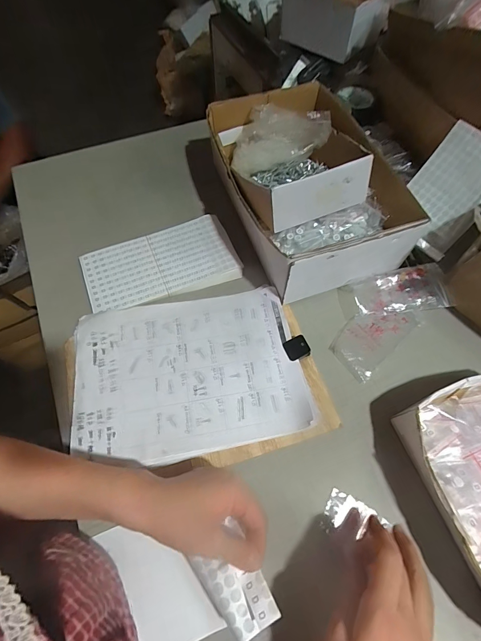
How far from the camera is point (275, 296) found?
0.480 meters

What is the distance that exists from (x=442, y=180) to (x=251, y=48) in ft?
2.016

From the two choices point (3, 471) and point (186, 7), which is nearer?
point (3, 471)

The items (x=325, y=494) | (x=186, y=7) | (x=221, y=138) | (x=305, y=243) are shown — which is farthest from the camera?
(x=186, y=7)

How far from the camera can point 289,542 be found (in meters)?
0.366

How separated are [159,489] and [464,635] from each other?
0.335m

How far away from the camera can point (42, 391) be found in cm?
137.8

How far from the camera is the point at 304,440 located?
0.410 meters

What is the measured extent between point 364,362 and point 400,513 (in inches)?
7.01

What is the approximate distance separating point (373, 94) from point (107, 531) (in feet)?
2.776

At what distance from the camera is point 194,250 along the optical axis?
53.0 cm

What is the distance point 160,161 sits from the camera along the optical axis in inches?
27.87

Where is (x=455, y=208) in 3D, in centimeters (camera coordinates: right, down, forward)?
(34.3, -17.9, 52.9)

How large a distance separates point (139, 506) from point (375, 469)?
27.0 centimetres

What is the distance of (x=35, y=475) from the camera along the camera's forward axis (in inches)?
12.10

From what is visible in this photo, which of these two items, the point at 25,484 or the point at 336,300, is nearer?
the point at 25,484

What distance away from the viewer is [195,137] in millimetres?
684

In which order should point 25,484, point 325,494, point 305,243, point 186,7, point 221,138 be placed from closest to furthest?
1. point 25,484
2. point 325,494
3. point 305,243
4. point 221,138
5. point 186,7

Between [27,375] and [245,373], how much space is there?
1.255 metres

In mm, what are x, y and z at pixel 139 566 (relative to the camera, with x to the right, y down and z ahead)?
(-107, 261, 353)

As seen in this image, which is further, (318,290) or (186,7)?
(186,7)

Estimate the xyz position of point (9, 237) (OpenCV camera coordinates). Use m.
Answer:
(-0.771, -0.279, 1.109)

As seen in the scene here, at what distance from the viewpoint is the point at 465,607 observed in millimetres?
334
